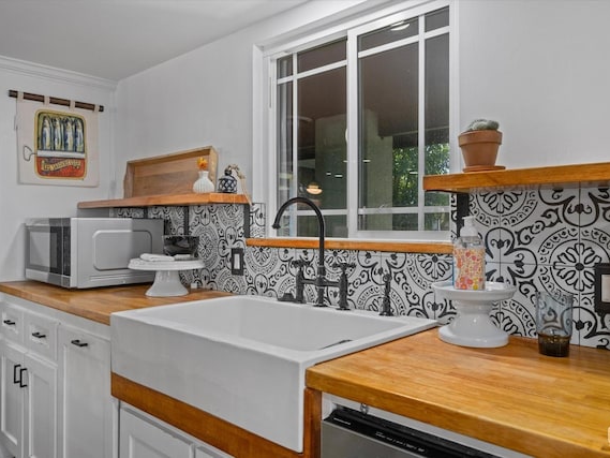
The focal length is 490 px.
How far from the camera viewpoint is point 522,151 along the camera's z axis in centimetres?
146

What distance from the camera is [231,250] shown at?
7.77 feet

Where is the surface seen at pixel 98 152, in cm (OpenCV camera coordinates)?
(-134, -49, 317)

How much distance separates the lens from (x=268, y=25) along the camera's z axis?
2.21 meters

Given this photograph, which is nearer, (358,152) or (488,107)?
(488,107)

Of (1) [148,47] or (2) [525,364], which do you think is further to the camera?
(1) [148,47]

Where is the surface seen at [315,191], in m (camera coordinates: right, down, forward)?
(0.05, -0.16, 2.15)

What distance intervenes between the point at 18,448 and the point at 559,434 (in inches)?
102

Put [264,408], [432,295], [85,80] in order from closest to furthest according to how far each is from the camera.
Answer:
1. [264,408]
2. [432,295]
3. [85,80]

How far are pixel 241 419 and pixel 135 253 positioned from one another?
1600 millimetres

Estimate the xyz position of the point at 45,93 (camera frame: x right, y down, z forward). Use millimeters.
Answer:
(-1553, -809, 2937)

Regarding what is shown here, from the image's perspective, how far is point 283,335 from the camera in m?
1.95

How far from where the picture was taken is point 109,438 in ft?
5.73

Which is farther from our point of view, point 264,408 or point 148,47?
point 148,47

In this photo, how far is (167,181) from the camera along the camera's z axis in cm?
274

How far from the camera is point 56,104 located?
2970 millimetres

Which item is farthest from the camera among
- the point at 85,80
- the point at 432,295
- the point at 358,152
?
the point at 85,80

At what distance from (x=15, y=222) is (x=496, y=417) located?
2.84 m

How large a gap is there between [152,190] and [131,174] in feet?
0.89

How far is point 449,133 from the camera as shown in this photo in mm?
1657

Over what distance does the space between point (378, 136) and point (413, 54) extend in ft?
1.06

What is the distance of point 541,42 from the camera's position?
1418mm

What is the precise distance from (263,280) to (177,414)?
2.80ft
